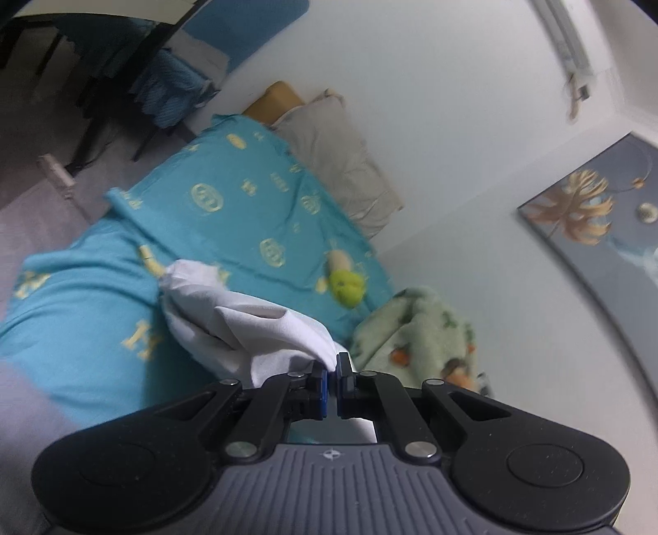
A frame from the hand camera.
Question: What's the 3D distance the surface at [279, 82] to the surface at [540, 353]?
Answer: The 3D distance between the surface at [279, 82] and the surface at [540, 353] comes to 63.5 inches.

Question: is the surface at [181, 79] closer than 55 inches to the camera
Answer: yes

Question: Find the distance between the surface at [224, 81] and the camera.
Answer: The surface at [224, 81] is at a depth of 48.3 inches.

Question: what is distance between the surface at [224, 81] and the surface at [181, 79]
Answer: A string stretched from the surface at [224, 81] to the surface at [181, 79] would measure 19.2 inches.

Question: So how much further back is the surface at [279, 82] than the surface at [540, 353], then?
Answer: The distance from the camera to the surface at [279, 82] minus the distance to the surface at [540, 353] comes out to 11.2 inches.

